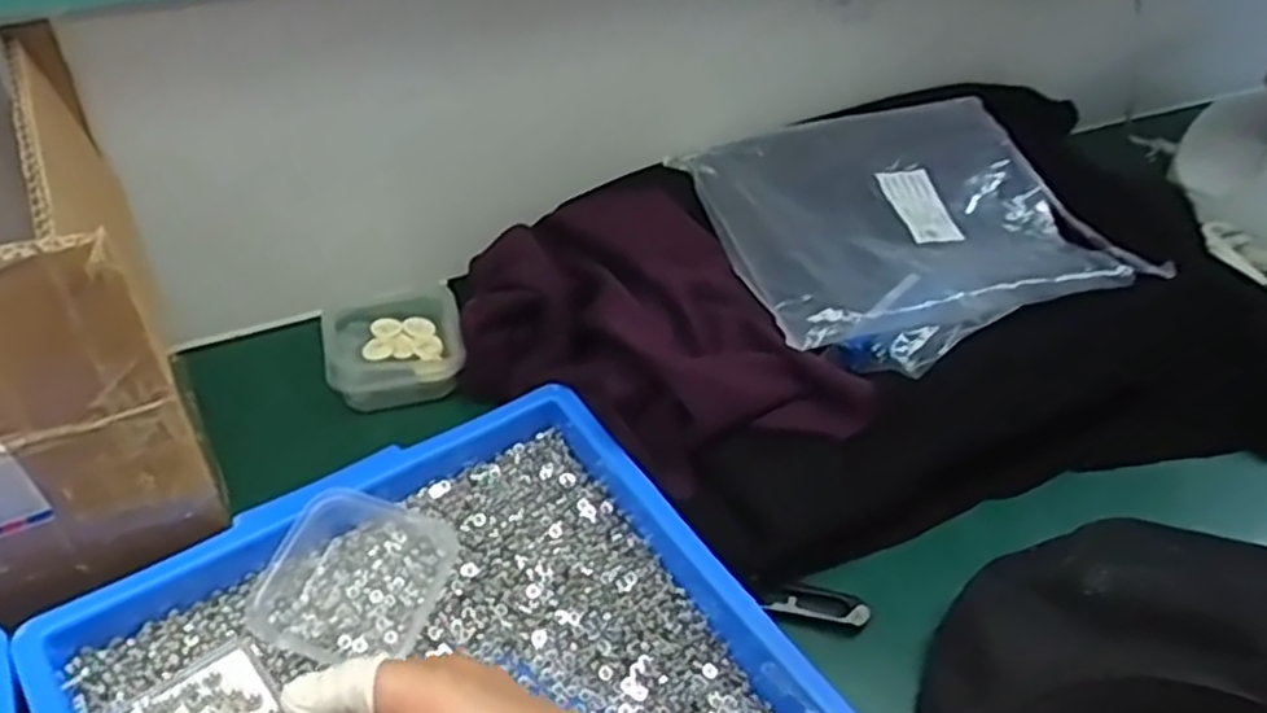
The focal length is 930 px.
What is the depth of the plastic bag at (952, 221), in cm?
61.4
